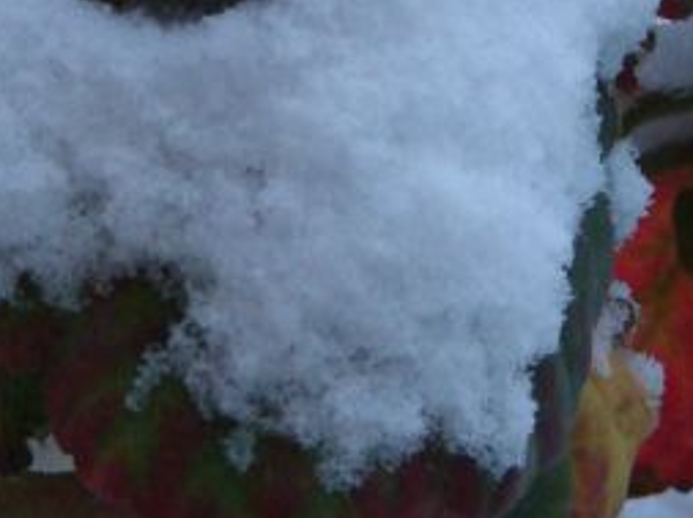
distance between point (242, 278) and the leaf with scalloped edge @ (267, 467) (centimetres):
1.6
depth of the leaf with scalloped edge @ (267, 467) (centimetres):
34.6
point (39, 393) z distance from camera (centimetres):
35.7
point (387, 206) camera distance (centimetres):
35.1
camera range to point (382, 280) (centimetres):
35.1
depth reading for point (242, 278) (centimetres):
34.9
